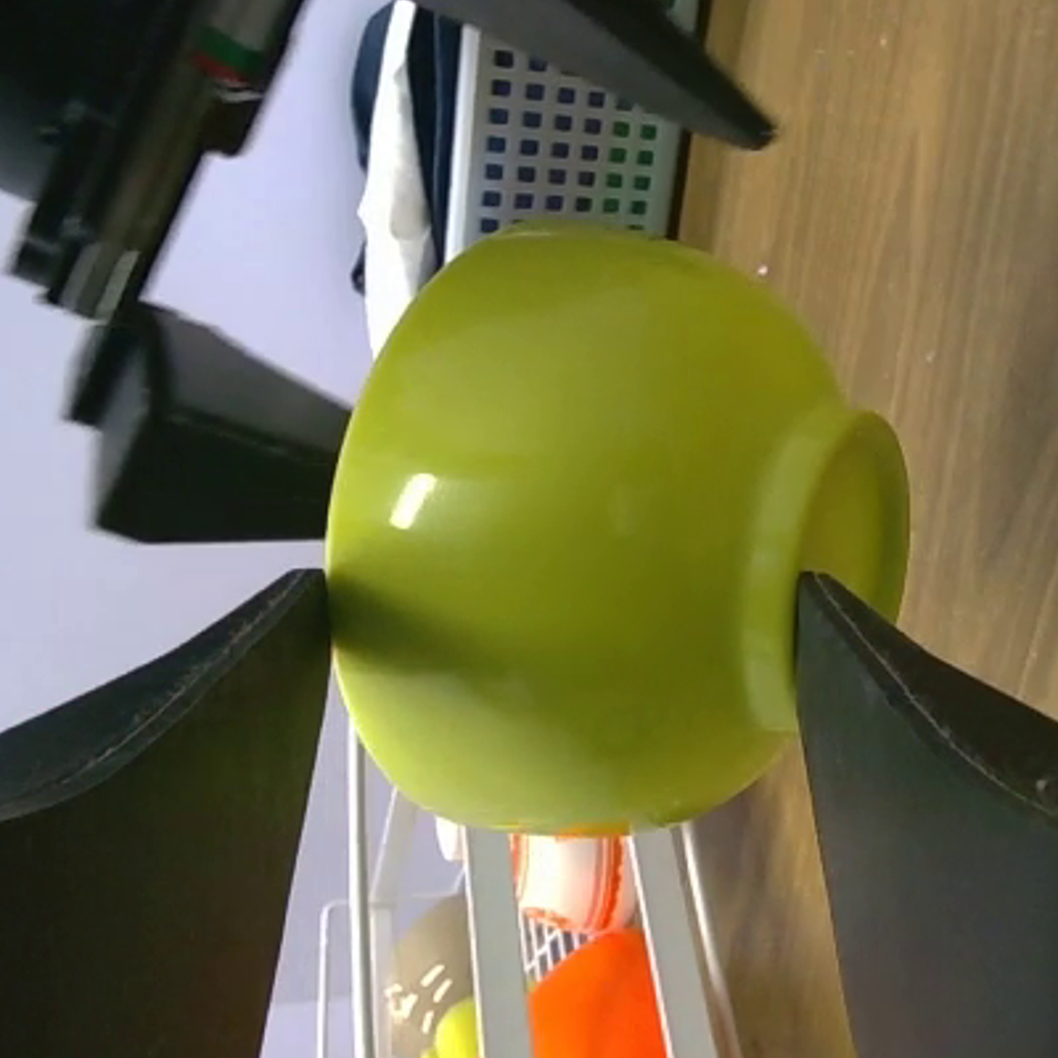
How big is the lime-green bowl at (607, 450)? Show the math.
Real size ≈ 9.0 cm
Edge pixels: (585, 830), (651, 241)
Size in pixels = √((651 - 585)² + (830 - 241)²) = 593 px
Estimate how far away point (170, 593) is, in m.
0.699
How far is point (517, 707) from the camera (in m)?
0.139
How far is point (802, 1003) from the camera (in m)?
0.335
